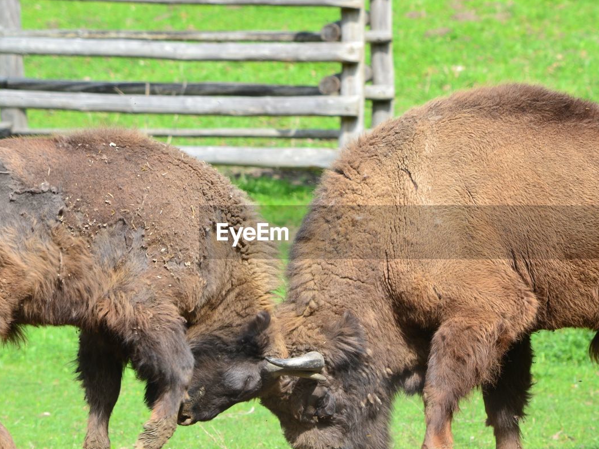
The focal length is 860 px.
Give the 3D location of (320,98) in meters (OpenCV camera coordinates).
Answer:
(0.24, -1.47, 10.00)

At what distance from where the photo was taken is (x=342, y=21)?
9.99m

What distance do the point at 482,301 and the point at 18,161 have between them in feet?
9.91

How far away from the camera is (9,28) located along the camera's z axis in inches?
458

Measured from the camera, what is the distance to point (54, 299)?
5345 millimetres

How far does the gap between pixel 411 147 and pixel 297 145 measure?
804 centimetres

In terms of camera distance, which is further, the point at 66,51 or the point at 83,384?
the point at 66,51

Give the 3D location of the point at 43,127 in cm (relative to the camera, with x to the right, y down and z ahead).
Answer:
(-442, -167, 1490)

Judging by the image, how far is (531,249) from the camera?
216 inches

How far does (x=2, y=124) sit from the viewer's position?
11572 mm

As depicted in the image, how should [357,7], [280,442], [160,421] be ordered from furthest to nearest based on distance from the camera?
1. [357,7]
2. [280,442]
3. [160,421]

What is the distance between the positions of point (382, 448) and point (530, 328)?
1.31 metres

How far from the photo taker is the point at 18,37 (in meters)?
10.4

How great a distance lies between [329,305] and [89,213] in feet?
5.42

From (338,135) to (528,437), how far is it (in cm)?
489

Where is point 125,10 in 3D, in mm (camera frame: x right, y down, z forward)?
(-3728, -4572, 18426)

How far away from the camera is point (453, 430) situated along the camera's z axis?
7634 millimetres

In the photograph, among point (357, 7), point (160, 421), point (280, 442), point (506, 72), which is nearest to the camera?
point (160, 421)

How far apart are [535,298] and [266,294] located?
180 centimetres

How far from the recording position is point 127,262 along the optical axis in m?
5.43

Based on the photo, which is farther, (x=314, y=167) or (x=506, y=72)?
(x=506, y=72)

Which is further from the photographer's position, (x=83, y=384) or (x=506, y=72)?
(x=506, y=72)

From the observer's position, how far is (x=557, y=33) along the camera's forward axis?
1582cm
